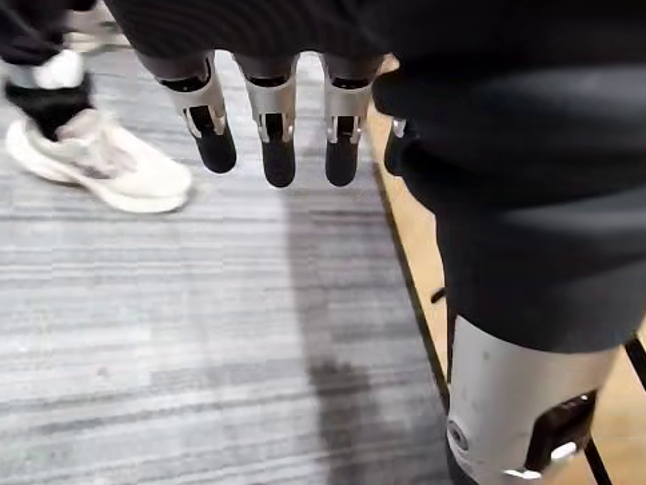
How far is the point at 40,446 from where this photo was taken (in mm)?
460

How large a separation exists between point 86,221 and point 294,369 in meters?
0.393

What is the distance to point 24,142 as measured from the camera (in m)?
0.668

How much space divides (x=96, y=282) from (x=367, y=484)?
1.551 feet

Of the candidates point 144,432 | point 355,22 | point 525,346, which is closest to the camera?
point 355,22

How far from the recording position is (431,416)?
58.7cm

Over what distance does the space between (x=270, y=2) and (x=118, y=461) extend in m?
0.558

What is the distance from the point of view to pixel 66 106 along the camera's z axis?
0.577 meters

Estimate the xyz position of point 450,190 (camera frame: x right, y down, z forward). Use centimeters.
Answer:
(2.2, -0.9, 7.0)

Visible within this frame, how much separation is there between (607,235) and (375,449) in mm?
563

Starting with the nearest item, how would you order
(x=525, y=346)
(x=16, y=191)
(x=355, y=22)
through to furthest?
(x=355, y=22) < (x=525, y=346) < (x=16, y=191)

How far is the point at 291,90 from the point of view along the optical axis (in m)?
0.149

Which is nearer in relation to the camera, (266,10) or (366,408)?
(266,10)

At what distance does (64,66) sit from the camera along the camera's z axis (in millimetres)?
524

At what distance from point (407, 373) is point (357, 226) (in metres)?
0.284

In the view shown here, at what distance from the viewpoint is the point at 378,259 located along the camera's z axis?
72.3 cm

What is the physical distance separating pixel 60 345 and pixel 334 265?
41.7 cm

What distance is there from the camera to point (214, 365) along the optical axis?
553 mm

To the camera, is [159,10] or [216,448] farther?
[216,448]

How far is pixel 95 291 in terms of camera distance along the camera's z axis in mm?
568

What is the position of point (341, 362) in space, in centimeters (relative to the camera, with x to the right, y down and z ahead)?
(2.8, 18.3, 59.9)

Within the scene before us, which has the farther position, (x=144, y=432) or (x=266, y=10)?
(x=144, y=432)

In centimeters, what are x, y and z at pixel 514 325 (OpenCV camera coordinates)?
(4.1, 1.8, 8.6)
